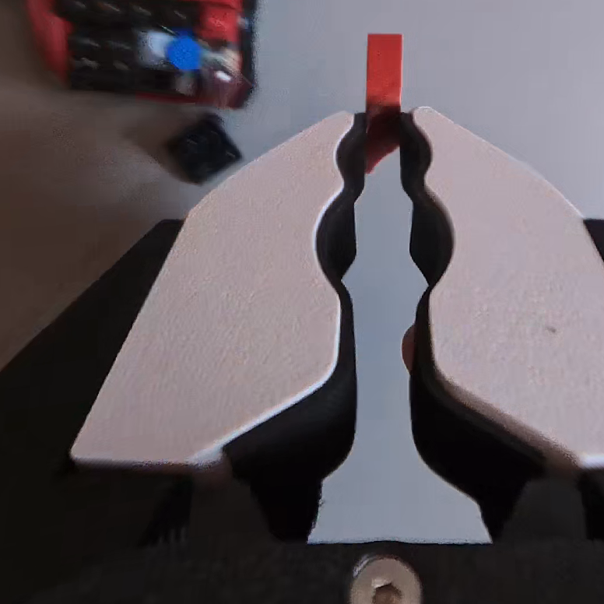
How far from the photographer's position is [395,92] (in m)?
0.132

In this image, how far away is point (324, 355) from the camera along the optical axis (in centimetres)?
7.8

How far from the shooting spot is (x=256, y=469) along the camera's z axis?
7.4 cm

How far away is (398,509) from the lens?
205 millimetres

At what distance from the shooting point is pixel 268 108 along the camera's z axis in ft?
0.589

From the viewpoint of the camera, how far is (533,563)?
5.6cm
